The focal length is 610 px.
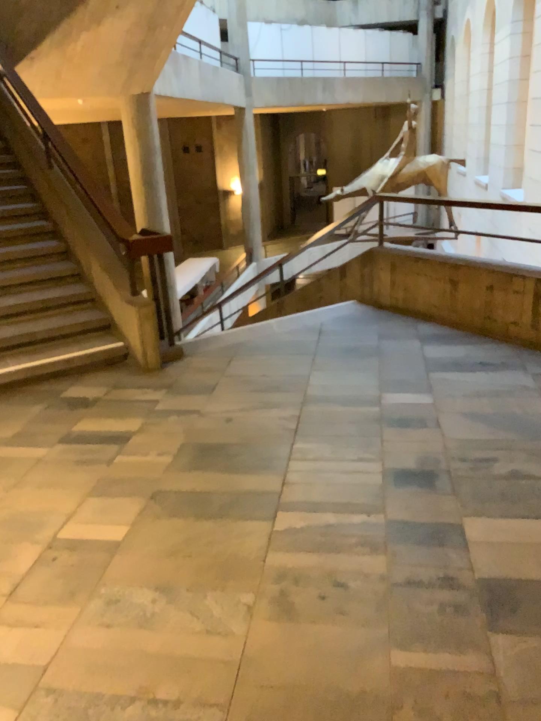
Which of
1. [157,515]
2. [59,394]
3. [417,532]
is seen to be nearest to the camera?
[417,532]

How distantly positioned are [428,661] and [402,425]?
5.13 feet

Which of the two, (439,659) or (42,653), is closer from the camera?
(439,659)

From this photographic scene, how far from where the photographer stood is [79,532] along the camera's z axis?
8.34 ft

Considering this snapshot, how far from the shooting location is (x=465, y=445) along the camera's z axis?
3.00 m

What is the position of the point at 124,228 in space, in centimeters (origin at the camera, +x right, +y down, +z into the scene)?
(-105, -90, 439)

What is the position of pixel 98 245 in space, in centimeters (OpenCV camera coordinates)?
(-132, -83, 468)

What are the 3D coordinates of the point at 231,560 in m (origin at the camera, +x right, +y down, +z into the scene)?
(-0.15, 0.80, 2.31)

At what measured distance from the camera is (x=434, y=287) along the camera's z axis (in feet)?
16.0

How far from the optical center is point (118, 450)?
10.5 ft

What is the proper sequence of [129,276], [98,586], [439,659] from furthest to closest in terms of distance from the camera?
[129,276], [98,586], [439,659]

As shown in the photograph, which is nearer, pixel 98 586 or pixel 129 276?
pixel 98 586

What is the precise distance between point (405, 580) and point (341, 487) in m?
0.64

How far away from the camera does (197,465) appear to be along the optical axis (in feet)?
9.92

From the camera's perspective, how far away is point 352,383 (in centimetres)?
386

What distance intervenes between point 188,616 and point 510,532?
1254 millimetres

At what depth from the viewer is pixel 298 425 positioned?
3.36 meters

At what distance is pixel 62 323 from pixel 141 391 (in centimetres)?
108

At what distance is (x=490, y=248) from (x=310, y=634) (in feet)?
10.9

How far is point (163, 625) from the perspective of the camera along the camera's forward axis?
2027 mm

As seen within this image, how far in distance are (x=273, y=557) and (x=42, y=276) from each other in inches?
138

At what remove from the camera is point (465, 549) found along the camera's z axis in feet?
7.48

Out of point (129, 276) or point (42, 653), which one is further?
point (129, 276)
